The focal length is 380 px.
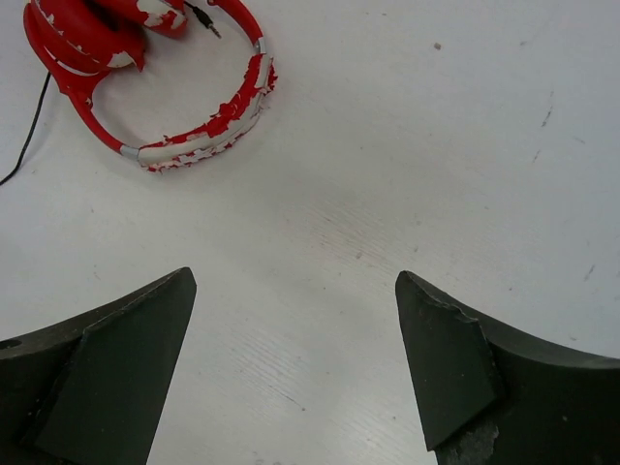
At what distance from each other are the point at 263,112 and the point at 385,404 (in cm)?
26.4

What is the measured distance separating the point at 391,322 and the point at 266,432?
13.5cm

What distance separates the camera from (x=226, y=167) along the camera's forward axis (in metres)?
0.328

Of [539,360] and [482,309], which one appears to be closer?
[539,360]

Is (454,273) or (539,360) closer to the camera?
(539,360)

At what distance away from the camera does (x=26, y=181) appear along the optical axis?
0.336 metres

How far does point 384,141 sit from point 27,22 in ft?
0.963

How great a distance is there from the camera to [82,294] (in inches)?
12.74

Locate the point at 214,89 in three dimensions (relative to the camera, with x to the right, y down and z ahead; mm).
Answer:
(-85, -132, 335)

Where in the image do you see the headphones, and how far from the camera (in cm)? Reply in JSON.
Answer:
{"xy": [165, 146], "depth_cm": 29.6}

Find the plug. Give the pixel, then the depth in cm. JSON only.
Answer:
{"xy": [201, 17], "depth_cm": 33.6}

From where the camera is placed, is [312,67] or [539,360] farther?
[312,67]

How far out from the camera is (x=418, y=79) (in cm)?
32.6

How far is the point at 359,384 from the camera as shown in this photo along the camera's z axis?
12.00 inches

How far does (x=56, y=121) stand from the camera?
34.0cm

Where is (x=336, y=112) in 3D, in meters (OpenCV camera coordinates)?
(0.023, -0.108, 0.327)

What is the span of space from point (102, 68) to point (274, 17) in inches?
6.05

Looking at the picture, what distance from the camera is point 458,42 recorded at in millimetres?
328

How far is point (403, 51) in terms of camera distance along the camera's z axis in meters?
0.329
